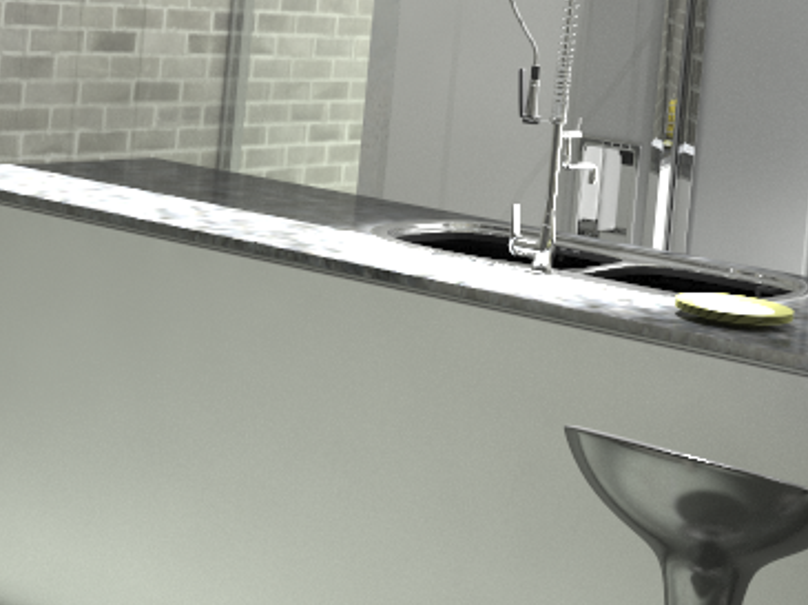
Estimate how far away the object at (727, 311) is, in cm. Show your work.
Edge pixels: (675, 306), (793, 314)
Actual size ≈ 22.1 cm
Size in pixels = √((793 - 675)² + (314 - 306)²) = 118 px
Focal length ≈ 1960 px
Distance from the camera = focal length × actual size / size in pixels = 1960 × 22.1 / 118 = 367.1 cm
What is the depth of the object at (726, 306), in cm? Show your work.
Edge pixels: (674, 300), (791, 310)
Actual size ≈ 21.9 cm
Size in pixels = √((791 - 674)² + (310 - 300)²) = 117 px
Distance from the camera = focal length × actual size / size in pixels = 1960 × 21.9 / 117 = 366.9 cm
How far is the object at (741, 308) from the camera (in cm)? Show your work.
Edge pixels: (674, 302), (792, 311)
Actual size ≈ 22.0 cm
Size in pixels = √((792 - 674)² + (311 - 302)²) = 118 px
Distance from the camera = focal length × actual size / size in pixels = 1960 × 22.0 / 118 = 365.4 cm
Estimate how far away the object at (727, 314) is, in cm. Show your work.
Edge pixels: (675, 304), (792, 318)
Actual size ≈ 21.9 cm
Size in pixels = √((792 - 675)² + (318 - 304)²) = 118 px
Distance from the camera = focal length × actual size / size in pixels = 1960 × 21.9 / 118 = 363.8 cm
